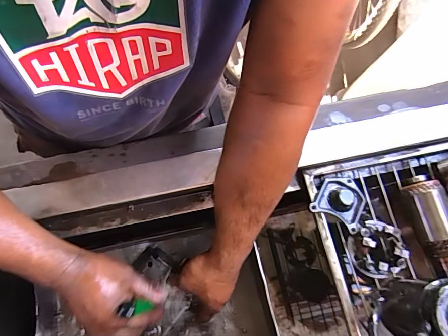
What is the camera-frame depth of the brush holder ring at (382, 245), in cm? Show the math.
Edges: (347, 249), (409, 250)
Physical size across the view ≈ 8.0 cm
Size in the image = sqrt((409 - 347)^2 + (250 - 249)^2) = 62 px
Focal length ≈ 350 px
Depth = focal length * physical size / size in the image = 350 * 8.0 / 62 = 45.2 cm
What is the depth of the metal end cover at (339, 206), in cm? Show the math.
Edges: (309, 205), (358, 231)
Physical size across the view ≈ 7.6 cm
Size in the image = sqrt((358 - 309)^2 + (231 - 205)^2) = 55 px
Depth = focal length * physical size / size in the image = 350 * 7.6 / 55 = 48.4 cm
